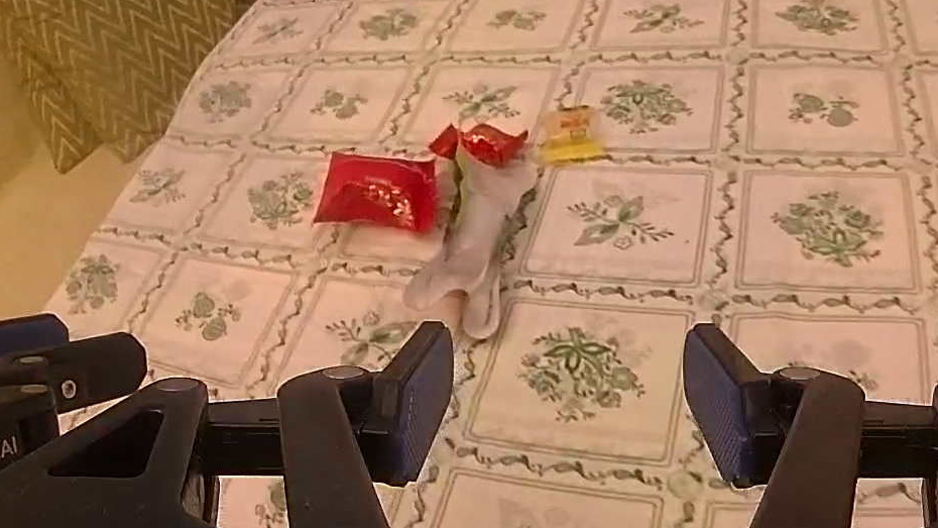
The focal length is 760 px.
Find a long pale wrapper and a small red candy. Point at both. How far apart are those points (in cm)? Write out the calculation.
Long pale wrapper: at (477, 249), depth ≈ 34.7 cm
Small red candy: at (492, 143), depth ≈ 40.3 cm
Difference across the image ≈ 5.0 cm
Depth difference = 40.3 - 34.7 = 5.6 cm
Total distance = √(difference across the image² + depth difference²) = √(5.0² + 5.6²) = 7.5 cm
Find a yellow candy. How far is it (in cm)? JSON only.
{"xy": [571, 135], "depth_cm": 40.7}
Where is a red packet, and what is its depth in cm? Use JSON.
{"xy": [376, 191], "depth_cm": 37.6}
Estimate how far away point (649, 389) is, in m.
0.30
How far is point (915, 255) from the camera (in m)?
0.32
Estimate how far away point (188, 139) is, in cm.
48.4
